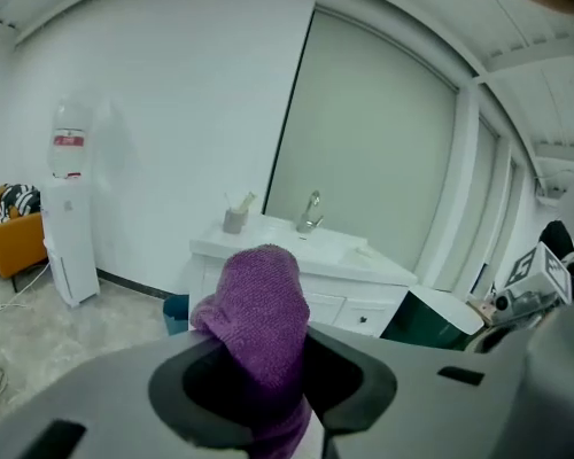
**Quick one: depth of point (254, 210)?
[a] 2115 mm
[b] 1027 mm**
[b]

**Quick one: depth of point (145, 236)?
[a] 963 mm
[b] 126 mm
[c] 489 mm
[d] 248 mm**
[a]

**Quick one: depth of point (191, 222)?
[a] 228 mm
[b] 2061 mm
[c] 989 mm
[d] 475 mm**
[c]

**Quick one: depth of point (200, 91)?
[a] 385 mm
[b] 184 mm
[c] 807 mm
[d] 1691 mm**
[c]

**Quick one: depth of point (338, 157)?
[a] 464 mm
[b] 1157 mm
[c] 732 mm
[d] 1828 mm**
[b]

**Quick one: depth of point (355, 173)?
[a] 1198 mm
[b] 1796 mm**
[a]

